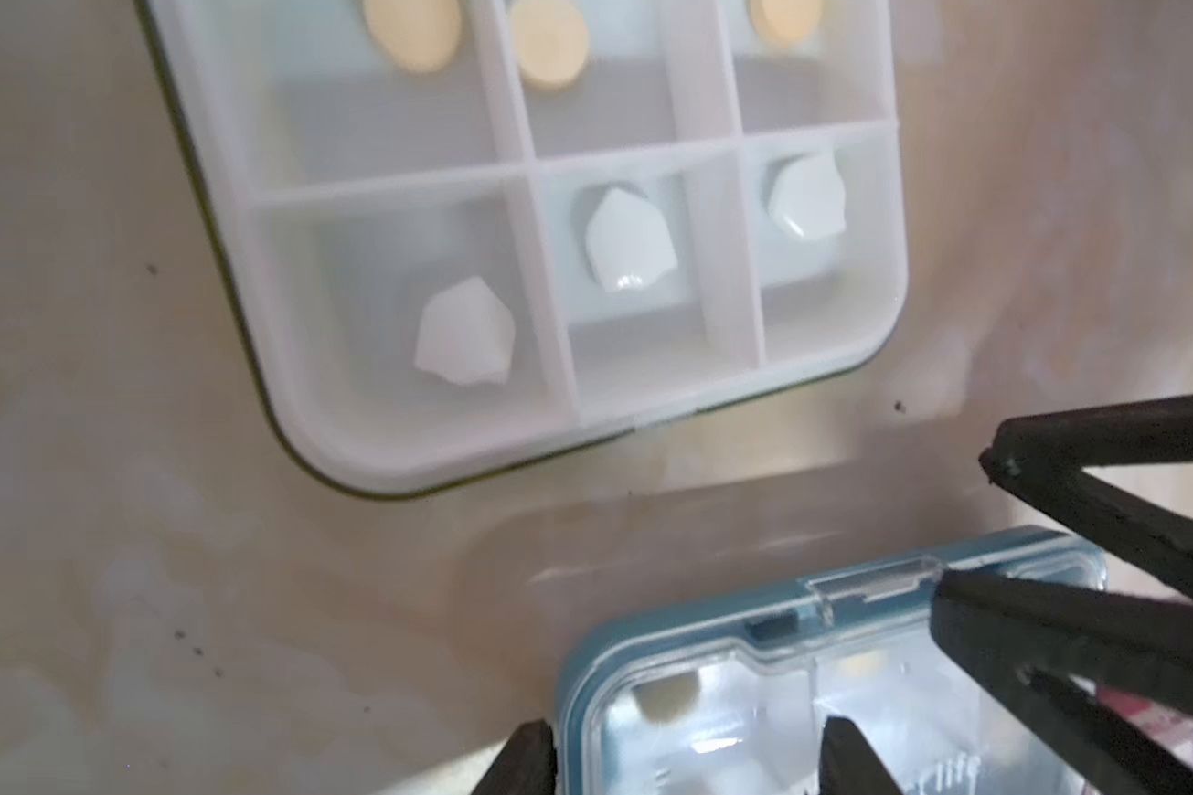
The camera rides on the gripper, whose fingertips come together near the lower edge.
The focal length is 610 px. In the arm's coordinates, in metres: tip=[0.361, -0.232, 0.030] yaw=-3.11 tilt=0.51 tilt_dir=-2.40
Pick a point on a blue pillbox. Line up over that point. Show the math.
Blue pillbox: pixel (742, 790)
Spot straight below the gripper: (652, 734)
Offset right in the image ≈ 0.017 m
Offset up in the image ≈ -0.015 m
Image right, in the arm's axes = (cos(yaw), sin(yaw)) = (cos(-3.11), sin(-3.11)) = (-1.000, -0.032)
Image up, in the arm's axes = (-sin(yaw), cos(yaw)) = (0.032, -1.000)
Move = offset right × image right + offset up × image up = 0.017 × (-1.000, -0.032) + (-0.015) × (0.032, -1.000) = (-0.017, 0.014) m
New position = tip + move = (0.361, -0.232) + (-0.017, 0.014) = (0.344, -0.218) m
Length of the move = √((-0.017)² + 0.014²) = 0.022 m
Lined up before moving (within 0.02 m)? 0.022 ≥ 0.02, so no
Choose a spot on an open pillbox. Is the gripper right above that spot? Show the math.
Open pillbox: pixel (535, 171)
Spot straight below the gripper: (652, 734)
Offset right in the image ≈ -0.017 m
Offset up in the image ≈ 0.082 m
Image right, in the arm's axes = (cos(yaw), sin(yaw)) = (cos(-3.11), sin(-3.11)) = (-1.000, -0.032)
Image up, in the arm's axes = (-sin(yaw), cos(yaw)) = (0.032, -1.000)
Move = offset right × image right + offset up × image up = -0.017 × (-1.000, -0.032) + 0.082 × (0.032, -1.000) = (0.020, -0.081) m
New position = tip + move = (0.361, -0.232) + (0.020, -0.081) = (0.381, -0.313) m
Length of the move = √(0.020² + (-0.081)²) = 0.083 m
Lined up (within 0.02 m)? 0.083 ≥ 0.02, so no
